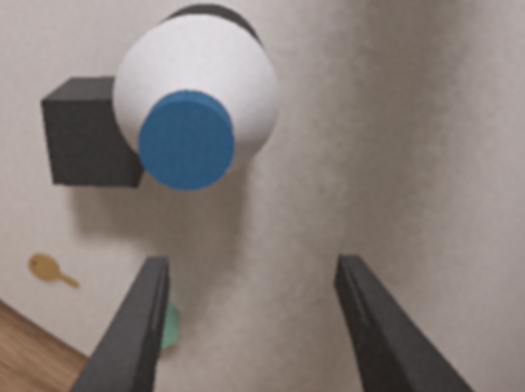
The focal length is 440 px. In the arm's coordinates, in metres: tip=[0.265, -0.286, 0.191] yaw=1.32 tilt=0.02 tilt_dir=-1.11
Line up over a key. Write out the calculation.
Key: at (48, 269)
Spot straight below the gripper: (238, 100)
Offset right in the picture ~ -0.156 m
Offset up in the picture ~ -0.144 m
Picture right, in the arm's axes = (cos(yaw), sin(yaw)) = (cos(1.32), sin(1.32)) = (0.248, 0.969)
Picture up, in the arm's axes = (-sin(yaw), cos(yaw)) = (-0.969, 0.248)
Move = offset right * picture right + offset up * picture up = -0.156 * (0.248, 0.969) + (-0.144) * (-0.969, 0.248) = (0.101, -0.187) m
New position = tip + move = (0.265, -0.286) + (0.101, -0.187) = (0.366, -0.473) m
Length of the move = sqrt(0.101**2 + (-0.187)**2) = 0.213 m
Lined up before moving (within 0.02 m)? 0.213 >= 0.02, so no
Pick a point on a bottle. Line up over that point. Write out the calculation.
Bottle: at (191, 118)
Spot straight below the gripper: (238, 100)
Offset right in the picture ~ -0.019 m
Offset up in the picture ~ 0.039 m, after correcting for the viewing angle (in raw pixels, the point is below the landing spot)
Picture right, in the arm's axes = (cos(yaw), sin(yaw)) = (cos(1.32), sin(1.32)) = (0.248, 0.969)
Picture up, in the arm's axes = (-sin(yaw), cos(yaw)) = (-0.969, 0.248)
Move = offset right * picture right + offset up * picture up = -0.019 * (0.248, 0.969) + 0.039 * (-0.969, 0.248) = (-0.043, -0.009) m
New position = tip + move = (0.265, -0.286) + (-0.043, -0.009) = (0.222, -0.295) m
Length of the move = sqrt((-0.043)**2 + (-0.009)**2) = 0.044 m
Lined up before moving (within 0.02 m)? 0.044 >= 0.02, so no
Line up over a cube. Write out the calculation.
Cube: at (87, 137)
Spot straight below the gripper: (238, 100)
Offset right in the picture ~ -0.086 m
Offset up in the picture ~ -0.006 m
Picture right, in the arm's axes = (cos(yaw), sin(yaw)) = (cos(1.32), sin(1.32)) = (0.248, 0.969)
Picture up, in the arm's axes = (-sin(yaw), cos(yaw)) = (-0.969, 0.248)
Move = offset right * picture right + offset up * picture up = -0.086 * (0.248, 0.969) + (-0.006) * (-0.969, 0.248) = (-0.016, -0.085) m
New position = tip + move = (0.265, -0.286) + (-0.016, -0.085) = (0.249, -0.371) m
Length of the move = sqrt((-0.016)**2 + (-0.085)**2) = 0.086 m
Lined up before moving (within 0.02 m)? 0.086 >= 0.02, so no
